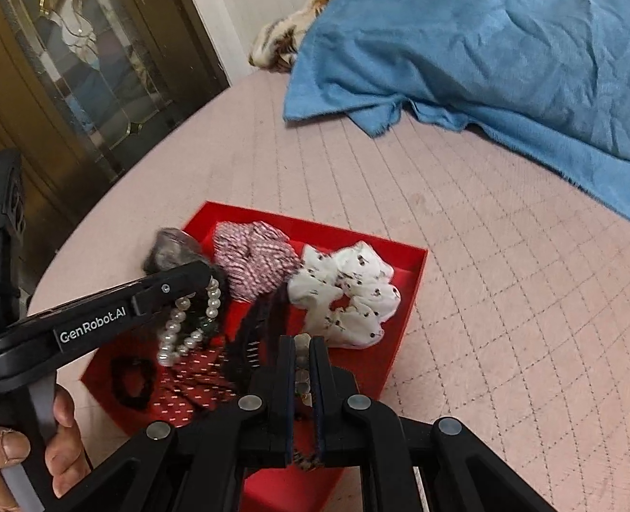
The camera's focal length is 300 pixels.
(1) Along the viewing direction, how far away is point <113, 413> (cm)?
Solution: 18.0 centimeters
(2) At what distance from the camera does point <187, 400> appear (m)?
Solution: 0.178 meters
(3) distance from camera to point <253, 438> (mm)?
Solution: 66 millimeters
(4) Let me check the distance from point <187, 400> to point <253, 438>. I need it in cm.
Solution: 14.5 centimeters
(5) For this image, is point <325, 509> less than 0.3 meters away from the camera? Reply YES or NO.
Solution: YES
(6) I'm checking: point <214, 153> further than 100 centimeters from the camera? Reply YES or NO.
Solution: NO
